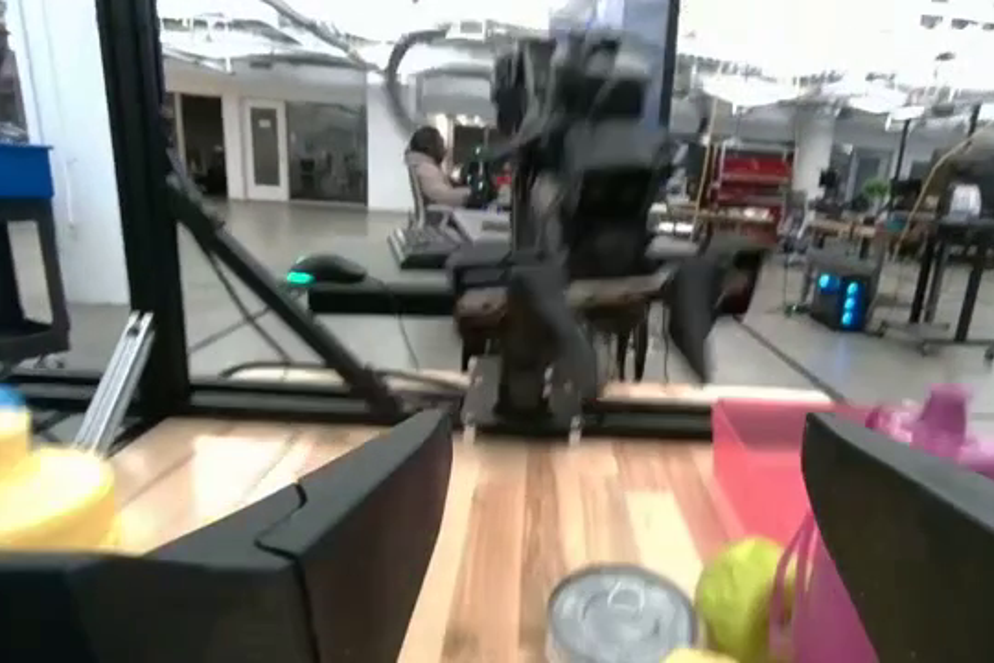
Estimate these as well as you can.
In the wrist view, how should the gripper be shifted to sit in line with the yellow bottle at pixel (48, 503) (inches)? Left 5.5 inches, then down 1.4 inches.
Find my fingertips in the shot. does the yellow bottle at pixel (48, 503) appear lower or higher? Lower.
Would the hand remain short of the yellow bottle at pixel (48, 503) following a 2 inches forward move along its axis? No.
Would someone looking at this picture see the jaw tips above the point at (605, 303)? No.
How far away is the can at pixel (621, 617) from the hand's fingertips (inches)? 10.5 inches.
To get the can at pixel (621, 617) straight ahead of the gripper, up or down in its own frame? Down.
